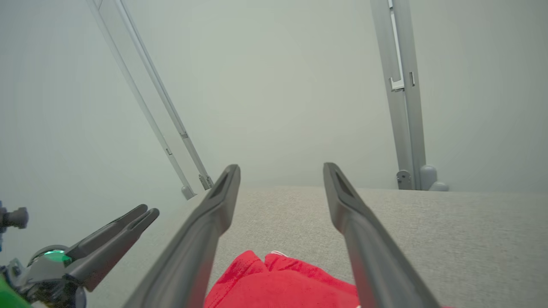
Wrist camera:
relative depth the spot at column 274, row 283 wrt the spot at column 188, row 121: -87.3 cm
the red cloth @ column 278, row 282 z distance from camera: 19.1 cm
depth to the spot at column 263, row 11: 61.2 cm
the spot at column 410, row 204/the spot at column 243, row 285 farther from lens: the spot at column 410, row 204
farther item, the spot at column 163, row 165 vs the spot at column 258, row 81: the spot at column 163, row 165
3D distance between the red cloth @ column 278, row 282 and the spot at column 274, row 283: 0.4 cm
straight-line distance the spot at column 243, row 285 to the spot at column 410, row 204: 25.7 cm
